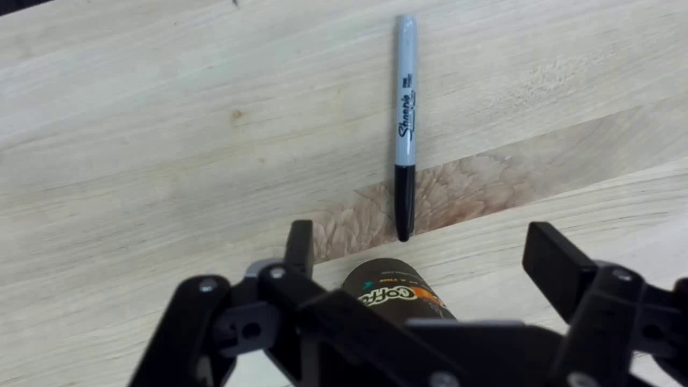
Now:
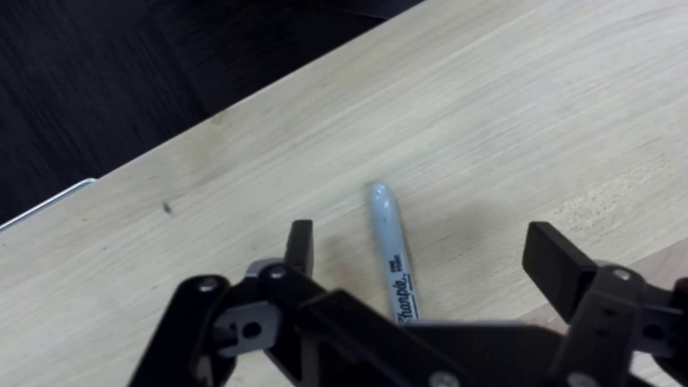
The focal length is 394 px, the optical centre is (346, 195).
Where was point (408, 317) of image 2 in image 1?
[407, 129]
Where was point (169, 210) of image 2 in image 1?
[236, 3]
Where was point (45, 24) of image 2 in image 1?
out of view
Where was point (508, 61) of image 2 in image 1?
out of view
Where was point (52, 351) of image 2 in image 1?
[113, 105]
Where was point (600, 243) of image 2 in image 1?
[555, 104]
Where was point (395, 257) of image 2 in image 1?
[408, 75]
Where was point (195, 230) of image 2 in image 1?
[254, 25]
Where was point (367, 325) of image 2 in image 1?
on the gripper
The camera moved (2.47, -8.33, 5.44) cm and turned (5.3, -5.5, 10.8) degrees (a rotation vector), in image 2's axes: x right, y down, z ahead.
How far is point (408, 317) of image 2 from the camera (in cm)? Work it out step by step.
Same point in image 1: (407, 129)
Lens distortion: small
With the camera's turn undone = (407, 129) rotated by (-5.3, 5.5, -10.8) degrees = (435, 151)
Shift in y = 151 - 317 = -166 px
Pixels from centre = 151 - 195 = -44 px
Depth = (focal length · move down - pixels from centre · move ahead) / shift = (394 · (-8.33) - (-44) · 5.44) / (-166) = (-3282.02 - (-239.36)) / (-166) = -3042.66 / (-166) = 18.3 cm
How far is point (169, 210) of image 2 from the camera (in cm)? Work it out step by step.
Same point in image 1: (236, 3)
Lens distortion: small
With the camera's turn undone = (236, 3) rotated by (-5.3, 5.5, -10.8) degrees = (250, 69)
Shift in y = 69 - 210 = -141 px
Pixels from centre = 69 - 195 = -126 px
Depth = (focal length · move down - pixels from centre · move ahead) / shift = (394 · (-8.33) - (-126) · 5.44) / (-141) = (-3282.02 - (-685.44)) / (-141) = -2596.58 / (-141) = 18.4 cm
